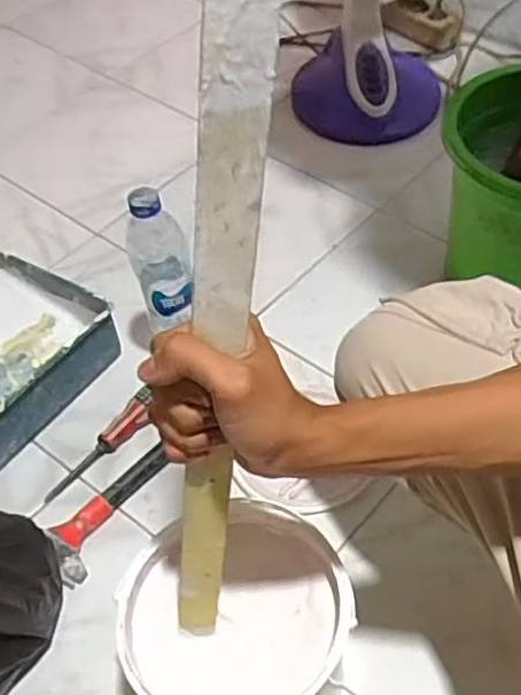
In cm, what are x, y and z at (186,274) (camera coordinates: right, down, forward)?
(-8.3, -7.5, 87.1)

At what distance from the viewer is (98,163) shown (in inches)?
48.83

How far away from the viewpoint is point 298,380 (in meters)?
0.897

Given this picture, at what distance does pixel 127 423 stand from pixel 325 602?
0.397 meters

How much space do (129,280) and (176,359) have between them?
26.48 inches

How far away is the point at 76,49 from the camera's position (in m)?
1.513

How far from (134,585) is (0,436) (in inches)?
14.11

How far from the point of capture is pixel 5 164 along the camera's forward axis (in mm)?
1282

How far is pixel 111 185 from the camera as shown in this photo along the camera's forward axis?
120.6cm

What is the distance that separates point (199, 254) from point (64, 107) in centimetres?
113.4

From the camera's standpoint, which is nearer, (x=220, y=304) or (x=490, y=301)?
(x=220, y=304)

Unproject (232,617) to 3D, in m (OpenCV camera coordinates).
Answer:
(-0.023, 0.227, 0.556)

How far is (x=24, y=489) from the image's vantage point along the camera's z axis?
33.24 inches

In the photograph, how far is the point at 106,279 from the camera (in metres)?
1.039

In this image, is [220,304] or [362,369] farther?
[362,369]

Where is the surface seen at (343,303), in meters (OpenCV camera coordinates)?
(0.120, -0.052, 1.006)

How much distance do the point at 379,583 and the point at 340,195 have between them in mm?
636

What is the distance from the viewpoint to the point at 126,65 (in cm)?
146.9

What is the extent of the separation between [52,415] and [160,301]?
7.96 inches

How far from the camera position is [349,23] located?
126.3 centimetres
